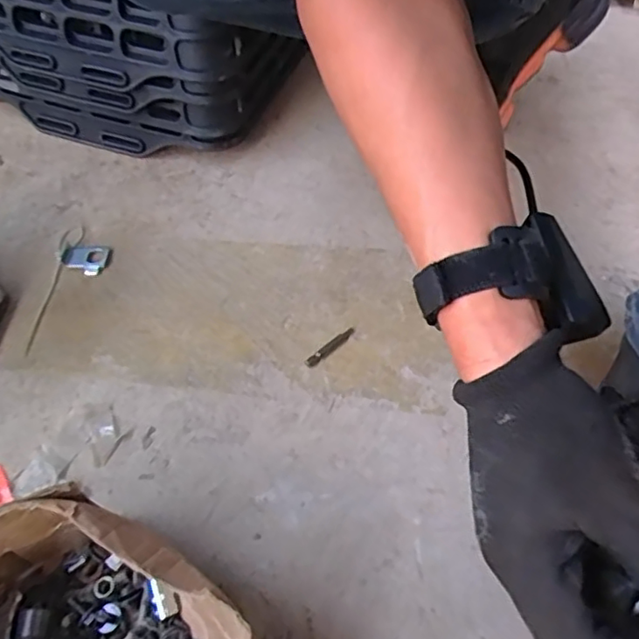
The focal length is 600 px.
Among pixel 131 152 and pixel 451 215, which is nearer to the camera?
pixel 451 215

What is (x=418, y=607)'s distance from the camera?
0.39m

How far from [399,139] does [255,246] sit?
10.51 inches

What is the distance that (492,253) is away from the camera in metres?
0.28

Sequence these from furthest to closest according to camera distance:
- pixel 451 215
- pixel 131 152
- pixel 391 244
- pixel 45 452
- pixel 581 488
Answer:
pixel 131 152, pixel 391 244, pixel 45 452, pixel 451 215, pixel 581 488

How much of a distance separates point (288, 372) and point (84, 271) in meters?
0.21

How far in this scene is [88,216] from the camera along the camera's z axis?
0.57 meters

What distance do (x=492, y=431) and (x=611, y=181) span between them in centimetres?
43.0

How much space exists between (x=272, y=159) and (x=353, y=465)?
1.072ft

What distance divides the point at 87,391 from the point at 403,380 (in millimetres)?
244

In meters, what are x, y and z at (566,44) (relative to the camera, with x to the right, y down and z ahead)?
(0.244, -0.273, 0.576)

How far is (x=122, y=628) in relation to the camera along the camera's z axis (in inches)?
14.81

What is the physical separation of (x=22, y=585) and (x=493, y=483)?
0.30m

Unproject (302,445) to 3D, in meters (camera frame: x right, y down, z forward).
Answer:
(-0.012, 0.091, 0.444)

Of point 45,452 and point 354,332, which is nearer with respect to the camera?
point 45,452

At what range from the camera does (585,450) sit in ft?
0.80

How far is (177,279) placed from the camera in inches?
20.61

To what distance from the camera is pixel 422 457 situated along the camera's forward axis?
43.8 centimetres

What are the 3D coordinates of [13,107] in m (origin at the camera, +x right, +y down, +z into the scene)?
(-0.342, -0.239, 0.661)

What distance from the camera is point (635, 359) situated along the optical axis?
38.1 cm

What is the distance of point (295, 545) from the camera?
1.335 ft

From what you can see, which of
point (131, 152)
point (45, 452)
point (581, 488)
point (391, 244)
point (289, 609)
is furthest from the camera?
point (131, 152)

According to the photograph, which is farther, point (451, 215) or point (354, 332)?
point (354, 332)
